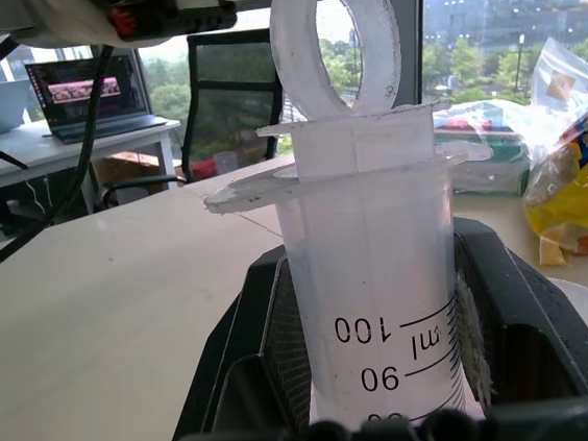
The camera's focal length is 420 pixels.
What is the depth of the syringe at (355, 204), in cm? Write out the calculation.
True span: about 4.4 cm
Edges: (205, 205), (450, 204)
Span in pixels = sqrt((450 - 205)^2 + (205 - 204)^2) = 245 px
Depth = focal length * true span / span in pixels = 420 * 4.4 / 245 = 7.5 cm
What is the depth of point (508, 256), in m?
0.074
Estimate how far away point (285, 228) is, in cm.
7.8
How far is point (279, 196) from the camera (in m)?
0.071
